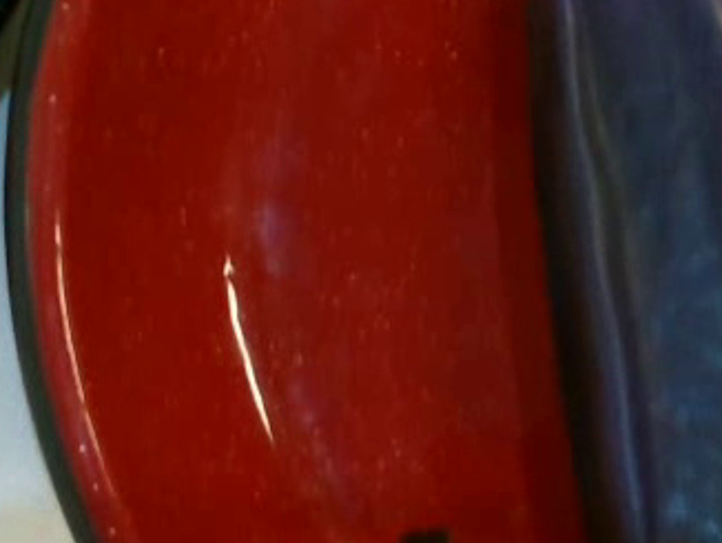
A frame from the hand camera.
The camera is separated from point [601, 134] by 0.202 m.
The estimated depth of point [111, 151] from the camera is 0.209 m.
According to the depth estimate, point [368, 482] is 0.221 m from the camera.
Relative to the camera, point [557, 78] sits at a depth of 0.207 m.
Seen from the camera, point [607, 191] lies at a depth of 0.201 m.
